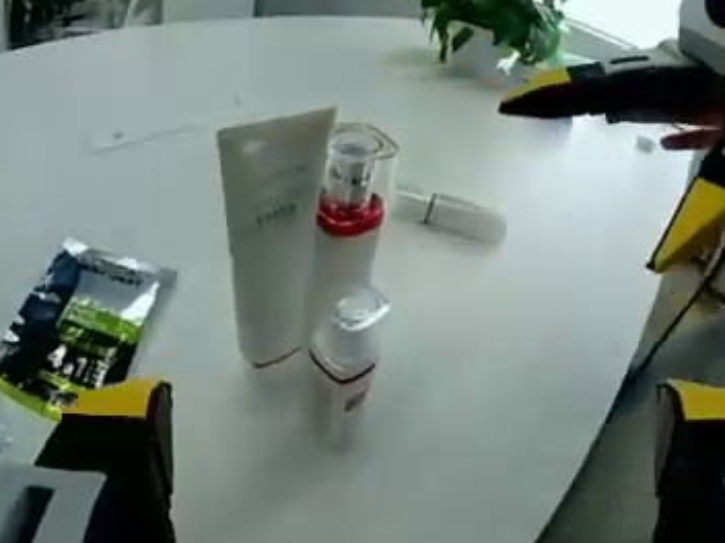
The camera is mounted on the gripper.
- the spot at (x=62, y=303) vs the spot at (x=322, y=391) nearer camera: The spot at (x=322, y=391).
- the spot at (x=89, y=200) vs the spot at (x=338, y=249) nearer camera: The spot at (x=338, y=249).
- the spot at (x=198, y=457) vs the spot at (x=221, y=535) nearer camera: The spot at (x=221, y=535).
- estimated depth of the spot at (x=153, y=266): 34.4 centimetres.
- measured distance the spot at (x=62, y=303) to the spot at (x=89, y=200): 14.4 centimetres.
